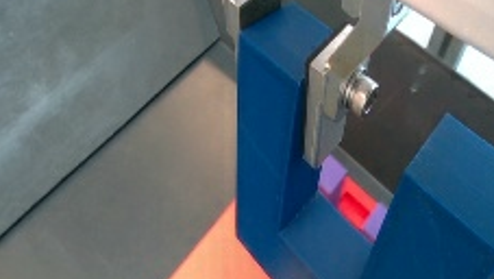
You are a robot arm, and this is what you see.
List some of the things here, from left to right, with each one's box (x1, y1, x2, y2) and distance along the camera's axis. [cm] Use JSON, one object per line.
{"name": "purple block", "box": [318, 155, 348, 205], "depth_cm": 35.7}
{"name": "purple block", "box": [361, 203, 387, 242], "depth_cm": 33.5}

